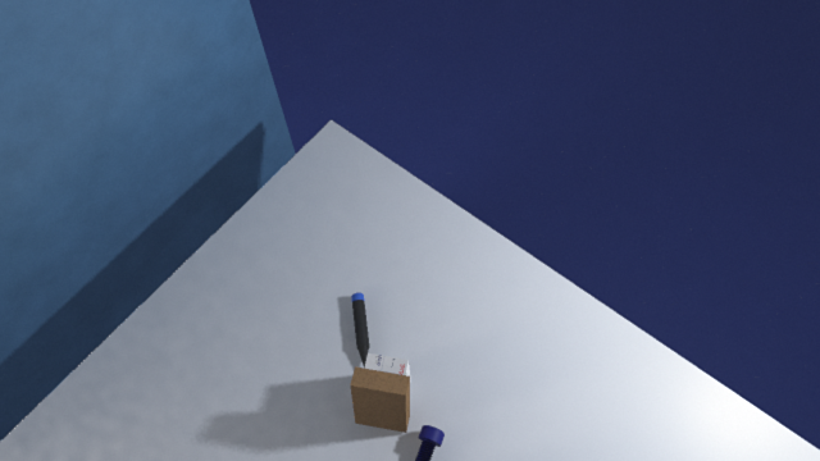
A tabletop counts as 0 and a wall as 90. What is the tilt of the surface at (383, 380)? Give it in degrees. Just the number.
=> 11
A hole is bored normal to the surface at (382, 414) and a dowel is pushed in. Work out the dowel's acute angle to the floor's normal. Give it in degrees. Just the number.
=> 79
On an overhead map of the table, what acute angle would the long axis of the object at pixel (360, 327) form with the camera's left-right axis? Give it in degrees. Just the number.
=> 82
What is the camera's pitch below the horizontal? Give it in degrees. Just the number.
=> 62
